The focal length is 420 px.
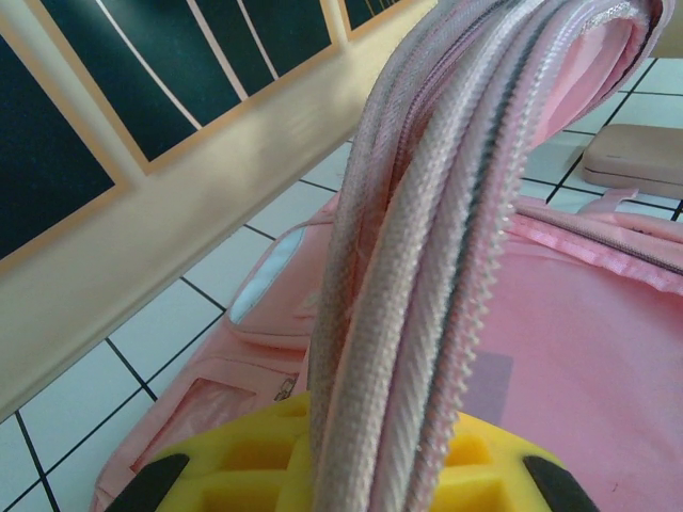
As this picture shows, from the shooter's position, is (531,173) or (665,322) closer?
(665,322)

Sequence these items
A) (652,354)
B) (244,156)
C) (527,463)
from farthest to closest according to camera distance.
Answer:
(244,156)
(652,354)
(527,463)

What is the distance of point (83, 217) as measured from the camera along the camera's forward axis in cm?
43.4

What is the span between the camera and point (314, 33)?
0.564m

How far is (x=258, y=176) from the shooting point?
0.568 metres

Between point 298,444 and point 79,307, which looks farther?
point 79,307

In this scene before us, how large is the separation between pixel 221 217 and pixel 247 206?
3.8 cm

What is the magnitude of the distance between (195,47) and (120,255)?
24.6 centimetres

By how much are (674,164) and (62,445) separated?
0.580 metres

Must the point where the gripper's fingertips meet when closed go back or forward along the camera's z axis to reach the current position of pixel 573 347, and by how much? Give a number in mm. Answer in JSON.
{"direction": "forward", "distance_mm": 152}

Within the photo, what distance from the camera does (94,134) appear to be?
16.50 inches

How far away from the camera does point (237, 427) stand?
0.241ft

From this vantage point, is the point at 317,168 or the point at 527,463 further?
the point at 317,168

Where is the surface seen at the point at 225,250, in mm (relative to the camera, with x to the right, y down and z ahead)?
(-135, -10, 500)

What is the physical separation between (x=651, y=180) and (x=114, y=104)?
0.515 m

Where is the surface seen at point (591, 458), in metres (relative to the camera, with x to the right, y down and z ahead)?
(0.128, 0.102, 0.213)

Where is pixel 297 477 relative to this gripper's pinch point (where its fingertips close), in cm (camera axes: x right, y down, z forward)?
(-0.7, -0.4, -3.5)

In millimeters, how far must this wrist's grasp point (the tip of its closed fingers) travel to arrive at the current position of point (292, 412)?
18

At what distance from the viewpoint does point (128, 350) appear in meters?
0.424

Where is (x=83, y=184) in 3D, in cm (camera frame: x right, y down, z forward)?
(-26.0, -7.6, 42.6)

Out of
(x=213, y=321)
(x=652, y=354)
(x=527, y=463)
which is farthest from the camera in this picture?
(x=213, y=321)

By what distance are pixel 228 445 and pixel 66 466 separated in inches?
14.61

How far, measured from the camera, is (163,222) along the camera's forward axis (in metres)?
0.496

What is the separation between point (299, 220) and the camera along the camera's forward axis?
0.502m

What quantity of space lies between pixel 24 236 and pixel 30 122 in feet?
0.353

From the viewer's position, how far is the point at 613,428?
21.7cm

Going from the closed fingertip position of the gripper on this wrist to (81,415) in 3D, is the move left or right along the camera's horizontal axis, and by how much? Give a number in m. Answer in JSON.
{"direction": "left", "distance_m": 0.236}
